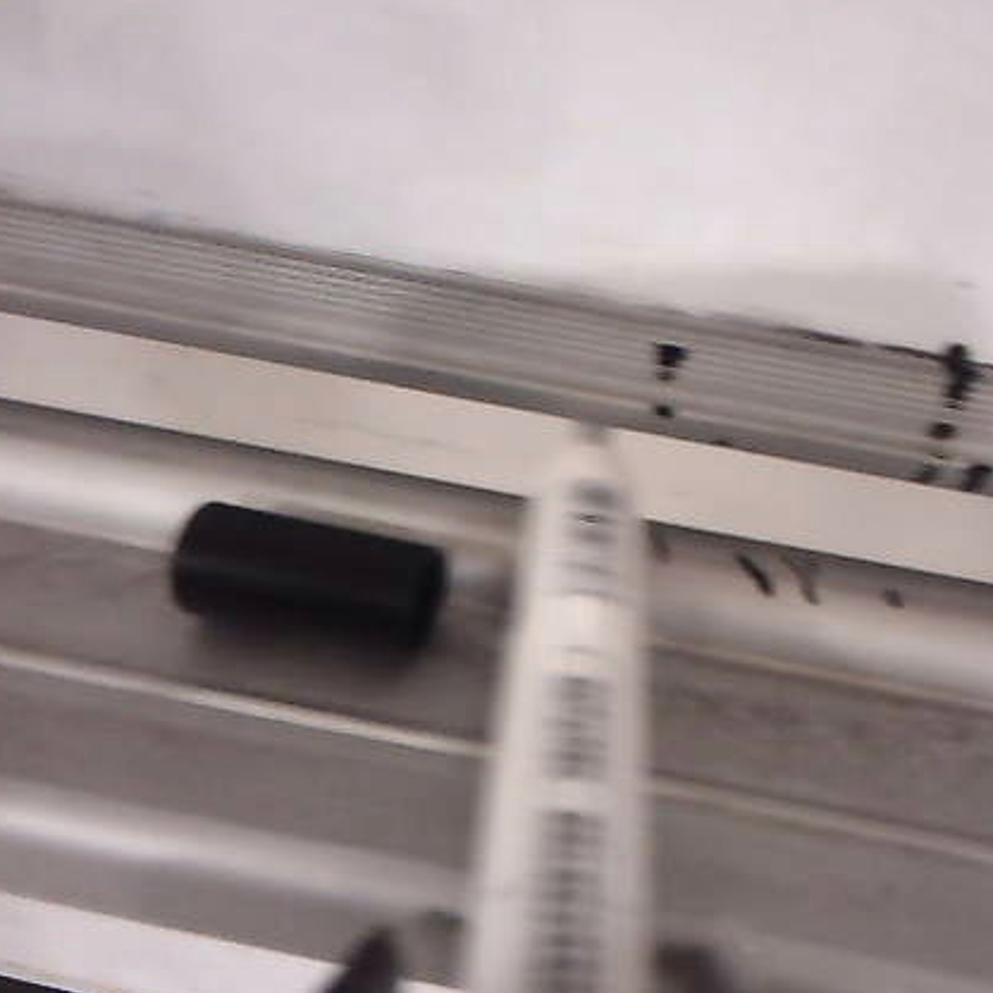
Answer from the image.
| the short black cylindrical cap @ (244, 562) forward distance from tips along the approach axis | 53mm |
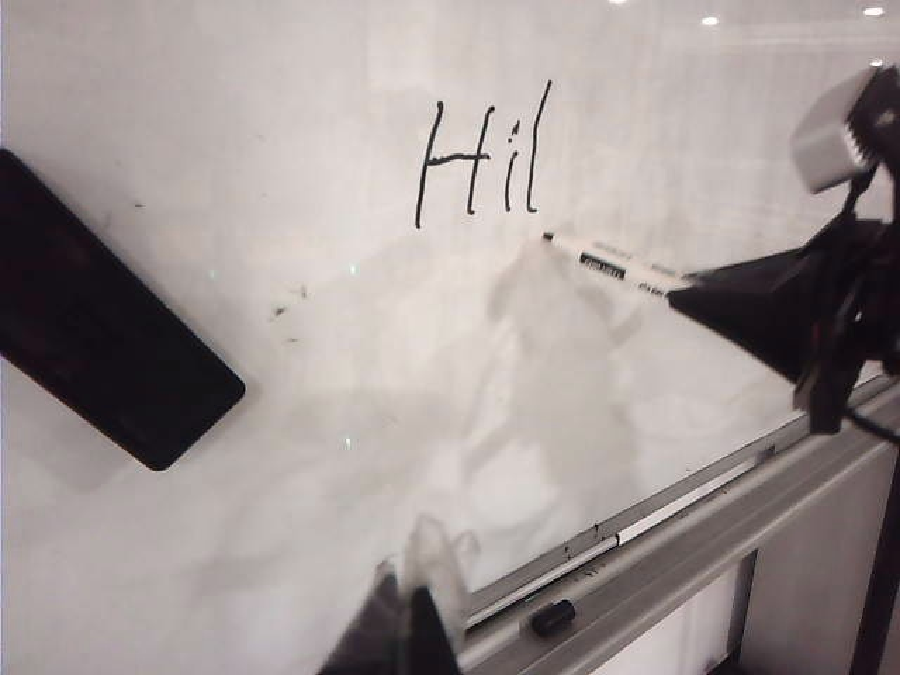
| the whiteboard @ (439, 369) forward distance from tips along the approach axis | 248mm |
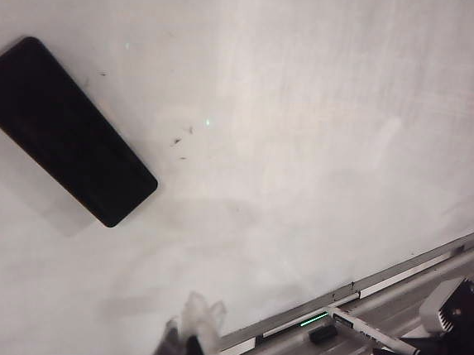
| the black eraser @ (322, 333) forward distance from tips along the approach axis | 257mm |
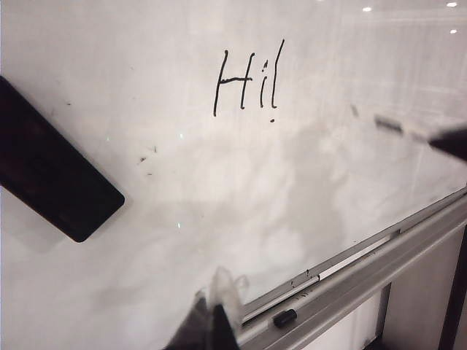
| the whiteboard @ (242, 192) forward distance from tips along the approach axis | 262mm |
